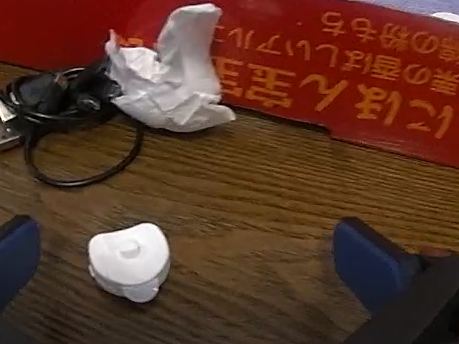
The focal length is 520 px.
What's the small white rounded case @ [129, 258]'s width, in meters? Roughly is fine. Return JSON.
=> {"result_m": 0.03}
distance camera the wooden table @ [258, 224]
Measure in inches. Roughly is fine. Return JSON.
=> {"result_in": 8}
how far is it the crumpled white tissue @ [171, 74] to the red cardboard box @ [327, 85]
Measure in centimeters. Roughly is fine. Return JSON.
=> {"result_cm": 6}
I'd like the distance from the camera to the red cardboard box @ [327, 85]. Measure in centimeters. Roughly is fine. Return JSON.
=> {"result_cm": 21}
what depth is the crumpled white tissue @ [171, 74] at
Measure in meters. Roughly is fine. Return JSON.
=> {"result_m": 0.20}
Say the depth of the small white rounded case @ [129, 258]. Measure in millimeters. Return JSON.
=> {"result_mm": 157}
